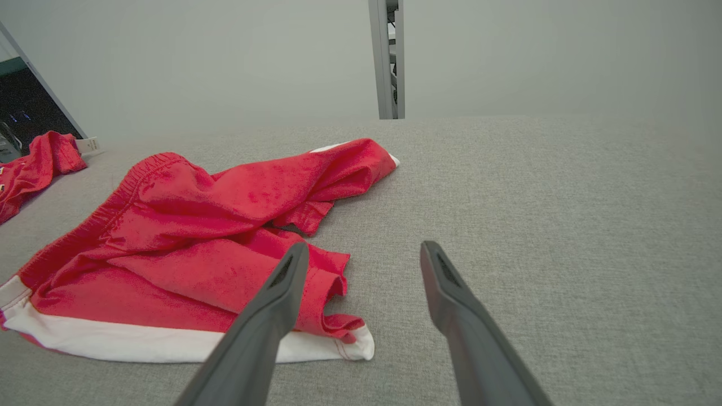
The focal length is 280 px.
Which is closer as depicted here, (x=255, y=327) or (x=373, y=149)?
(x=255, y=327)

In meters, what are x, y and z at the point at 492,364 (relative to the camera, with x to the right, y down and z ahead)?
(0.029, 0.031, 0.061)

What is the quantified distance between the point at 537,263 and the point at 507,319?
0.05 m

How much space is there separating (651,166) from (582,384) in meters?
0.25

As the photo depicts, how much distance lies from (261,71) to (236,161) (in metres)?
0.44

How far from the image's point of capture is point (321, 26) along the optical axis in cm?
58.4

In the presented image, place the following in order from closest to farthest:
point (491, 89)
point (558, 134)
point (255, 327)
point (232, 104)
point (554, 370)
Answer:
point (255, 327) → point (554, 370) → point (558, 134) → point (491, 89) → point (232, 104)

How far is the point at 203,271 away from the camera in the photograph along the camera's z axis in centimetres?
18.8

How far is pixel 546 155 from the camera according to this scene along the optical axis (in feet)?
0.92

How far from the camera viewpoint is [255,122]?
756mm

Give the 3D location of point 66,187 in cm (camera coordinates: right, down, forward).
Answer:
(-40.7, -5.2, 36.8)

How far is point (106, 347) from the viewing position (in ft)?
0.61

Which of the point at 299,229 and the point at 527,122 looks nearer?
the point at 299,229

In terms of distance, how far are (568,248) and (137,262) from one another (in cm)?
32.2

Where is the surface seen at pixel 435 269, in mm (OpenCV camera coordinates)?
(24, 14, 89)

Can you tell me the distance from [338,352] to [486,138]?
288 millimetres

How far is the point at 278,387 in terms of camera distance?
155mm

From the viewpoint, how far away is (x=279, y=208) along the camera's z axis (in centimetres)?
20.3

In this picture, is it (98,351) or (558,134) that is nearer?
(98,351)

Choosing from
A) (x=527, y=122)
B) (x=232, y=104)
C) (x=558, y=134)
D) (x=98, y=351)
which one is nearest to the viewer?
(x=98, y=351)

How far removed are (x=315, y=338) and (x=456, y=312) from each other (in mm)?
118

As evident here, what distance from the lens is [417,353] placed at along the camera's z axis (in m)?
0.16

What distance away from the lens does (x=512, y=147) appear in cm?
30.2
